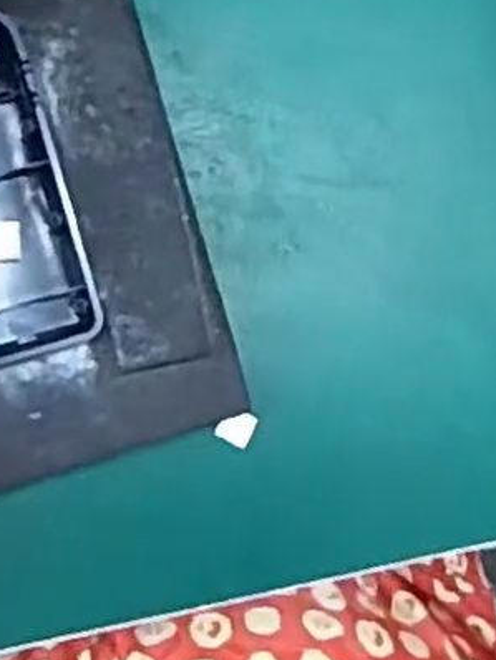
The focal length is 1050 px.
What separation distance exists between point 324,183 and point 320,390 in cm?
6.6

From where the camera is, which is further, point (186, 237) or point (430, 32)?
point (430, 32)

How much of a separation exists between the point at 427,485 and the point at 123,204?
13.4 centimetres

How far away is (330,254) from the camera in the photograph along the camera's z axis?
0.335 metres

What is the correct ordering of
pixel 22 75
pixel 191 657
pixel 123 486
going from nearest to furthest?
pixel 22 75 < pixel 123 486 < pixel 191 657

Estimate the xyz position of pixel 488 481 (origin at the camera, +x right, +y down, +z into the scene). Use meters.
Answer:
(0.076, 0.048, 0.338)

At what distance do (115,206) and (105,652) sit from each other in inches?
6.32

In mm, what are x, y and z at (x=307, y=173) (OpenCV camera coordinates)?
(19, -50, 332)

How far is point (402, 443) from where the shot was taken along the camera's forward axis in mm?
339

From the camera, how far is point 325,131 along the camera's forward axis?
333mm

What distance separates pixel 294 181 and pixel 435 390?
0.265 feet

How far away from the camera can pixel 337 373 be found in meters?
0.338

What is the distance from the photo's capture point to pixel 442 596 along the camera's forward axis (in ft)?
1.435

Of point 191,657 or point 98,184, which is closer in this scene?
point 98,184

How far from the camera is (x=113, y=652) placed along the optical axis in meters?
0.361

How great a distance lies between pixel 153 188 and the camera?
0.293 m

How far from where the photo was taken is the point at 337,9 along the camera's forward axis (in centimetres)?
33.4

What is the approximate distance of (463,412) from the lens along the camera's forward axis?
339 millimetres

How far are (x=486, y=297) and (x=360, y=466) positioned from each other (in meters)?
0.067

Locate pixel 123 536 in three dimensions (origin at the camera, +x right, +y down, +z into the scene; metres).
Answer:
(-0.038, 0.063, 0.328)

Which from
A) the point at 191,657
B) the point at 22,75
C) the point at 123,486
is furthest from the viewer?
the point at 191,657

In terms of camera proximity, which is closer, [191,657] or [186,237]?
[186,237]

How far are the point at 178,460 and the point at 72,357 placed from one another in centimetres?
5.0
